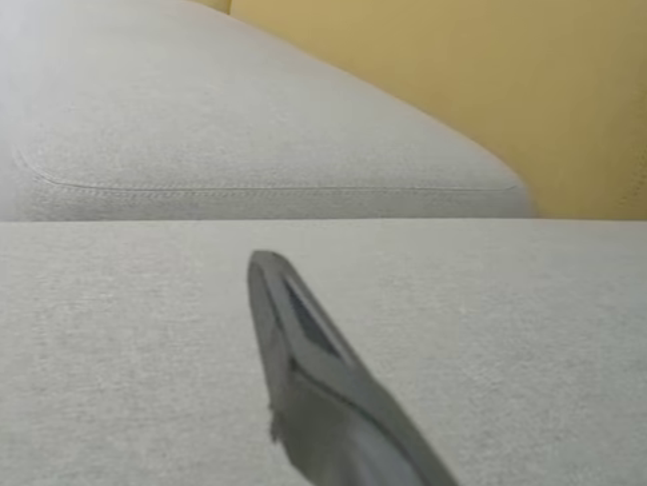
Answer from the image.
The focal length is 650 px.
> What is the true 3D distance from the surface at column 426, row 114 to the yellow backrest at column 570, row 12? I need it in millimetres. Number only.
194
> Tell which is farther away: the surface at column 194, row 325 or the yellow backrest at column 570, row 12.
yellow backrest at column 570, row 12
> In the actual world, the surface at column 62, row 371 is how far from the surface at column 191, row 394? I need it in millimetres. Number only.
51
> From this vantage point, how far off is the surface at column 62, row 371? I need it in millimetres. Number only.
240
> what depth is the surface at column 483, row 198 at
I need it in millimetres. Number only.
728
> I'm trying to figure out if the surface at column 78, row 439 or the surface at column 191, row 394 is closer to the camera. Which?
surface at column 78, row 439
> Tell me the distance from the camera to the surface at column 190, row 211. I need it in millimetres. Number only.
563
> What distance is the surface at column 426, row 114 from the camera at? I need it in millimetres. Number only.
916
